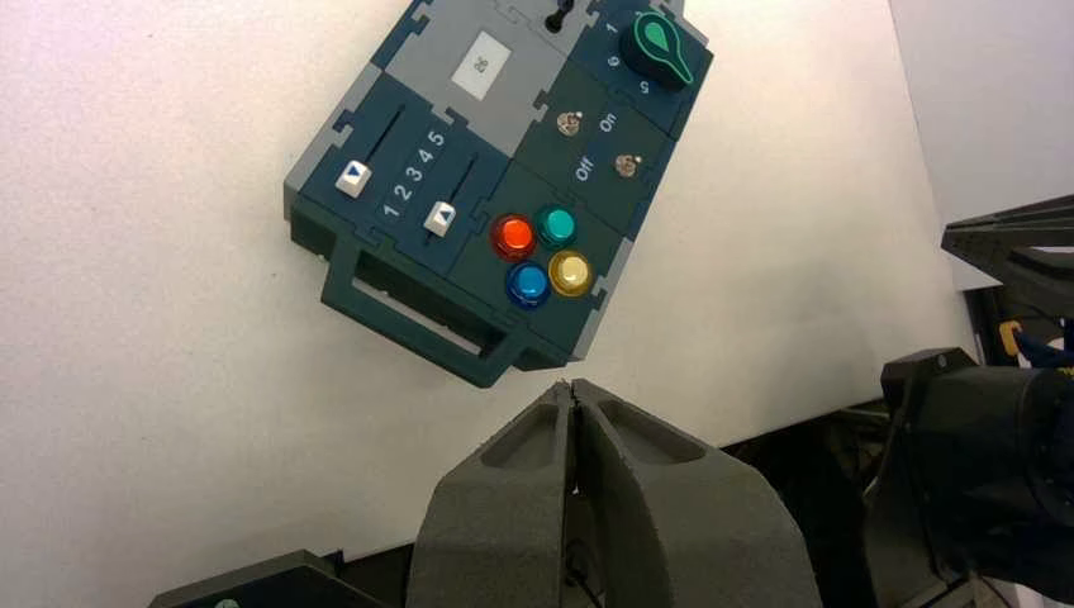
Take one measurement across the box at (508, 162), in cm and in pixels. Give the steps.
Actual size ≈ 22.9 cm
Edge pixels: (345, 92), (644, 221)
Size in the image = √((644 - 345)² + (221 - 92)²) = 326 px
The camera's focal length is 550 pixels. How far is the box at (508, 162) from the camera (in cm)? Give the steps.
Depth = focal length · actual size / size in the image = 550 · 22.9 / 326 = 38.6 cm
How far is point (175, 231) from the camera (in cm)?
37.4
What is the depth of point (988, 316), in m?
0.720
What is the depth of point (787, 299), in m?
0.592
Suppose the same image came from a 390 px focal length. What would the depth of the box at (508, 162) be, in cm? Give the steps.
Depth = focal length · actual size / size in the image = 390 · 22.9 / 326 = 27.4 cm
